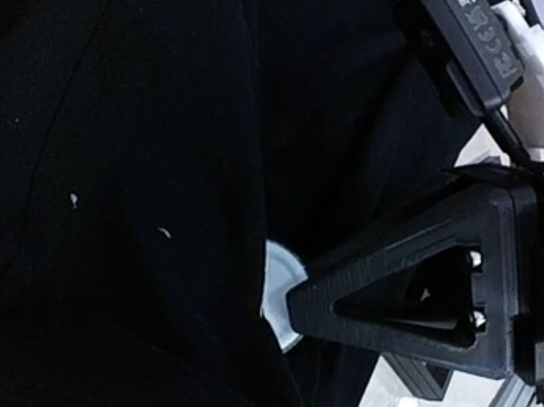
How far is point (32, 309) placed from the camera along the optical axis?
0.146 meters

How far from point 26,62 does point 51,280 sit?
6.4 cm

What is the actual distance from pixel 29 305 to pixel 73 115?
0.058 meters

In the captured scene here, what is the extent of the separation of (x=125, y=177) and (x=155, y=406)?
0.076 m

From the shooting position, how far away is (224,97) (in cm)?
18.2

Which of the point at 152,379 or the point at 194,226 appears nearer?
the point at 152,379

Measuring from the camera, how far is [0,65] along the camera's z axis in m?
0.147

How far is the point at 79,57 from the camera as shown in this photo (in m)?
0.165

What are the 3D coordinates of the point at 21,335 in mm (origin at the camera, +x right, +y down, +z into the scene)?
(-68, 34, 136)

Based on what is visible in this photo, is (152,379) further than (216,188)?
No

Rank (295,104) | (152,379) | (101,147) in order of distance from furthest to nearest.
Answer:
(295,104)
(101,147)
(152,379)

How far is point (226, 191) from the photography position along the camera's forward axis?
0.184 metres

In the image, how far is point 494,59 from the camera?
0.165m

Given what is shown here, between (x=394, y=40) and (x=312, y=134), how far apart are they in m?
0.102

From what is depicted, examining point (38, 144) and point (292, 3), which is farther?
point (292, 3)

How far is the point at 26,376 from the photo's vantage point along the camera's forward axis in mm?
121

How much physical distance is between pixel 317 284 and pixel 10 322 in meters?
0.099

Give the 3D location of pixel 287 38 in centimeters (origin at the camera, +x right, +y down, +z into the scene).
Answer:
(0.7, -8.2, 26.7)

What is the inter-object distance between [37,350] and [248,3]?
17.4 centimetres

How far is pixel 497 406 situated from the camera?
1.449 ft

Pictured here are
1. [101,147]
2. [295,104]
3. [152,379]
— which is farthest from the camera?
[295,104]

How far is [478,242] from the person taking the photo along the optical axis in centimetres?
16.6

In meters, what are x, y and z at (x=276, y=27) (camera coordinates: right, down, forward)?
(0.001, -0.086, 0.262)
